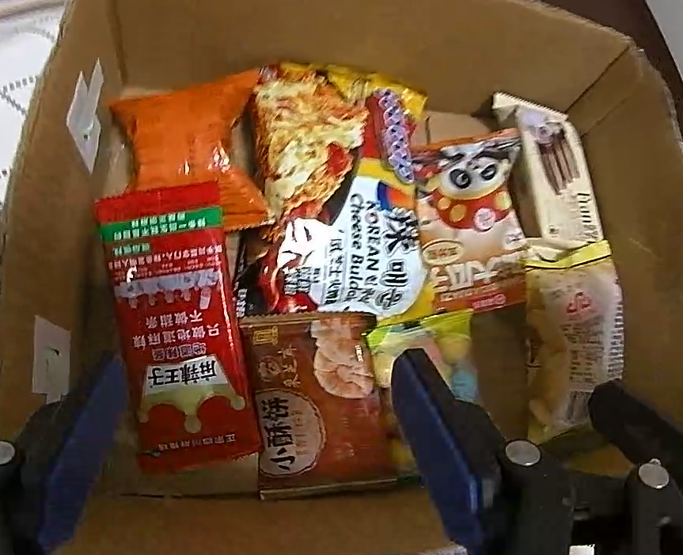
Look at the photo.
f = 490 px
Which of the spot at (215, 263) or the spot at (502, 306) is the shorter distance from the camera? spot at (215, 263)
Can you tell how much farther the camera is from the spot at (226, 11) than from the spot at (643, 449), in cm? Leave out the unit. 9.4
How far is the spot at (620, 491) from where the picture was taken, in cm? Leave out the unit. 7.9
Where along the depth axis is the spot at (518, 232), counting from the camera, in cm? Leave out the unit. 26.3
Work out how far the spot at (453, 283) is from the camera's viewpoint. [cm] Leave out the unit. 27.8
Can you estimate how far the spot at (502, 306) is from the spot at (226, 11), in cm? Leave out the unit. 23.2
